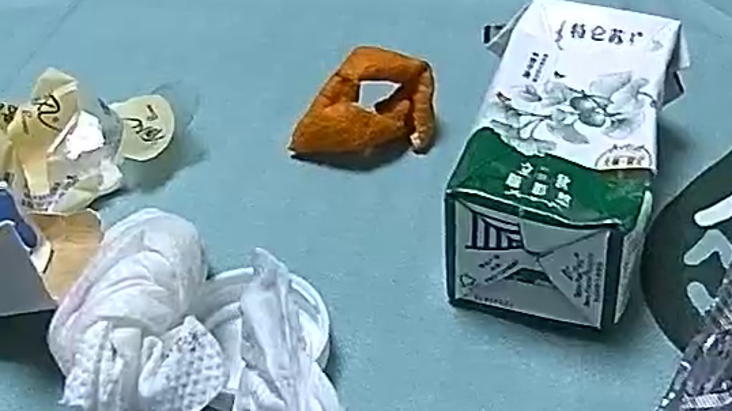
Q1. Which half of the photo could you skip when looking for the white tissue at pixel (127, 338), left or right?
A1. right

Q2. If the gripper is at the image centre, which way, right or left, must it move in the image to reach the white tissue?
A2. left

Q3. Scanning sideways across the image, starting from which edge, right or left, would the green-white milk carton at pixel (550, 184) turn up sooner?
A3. right

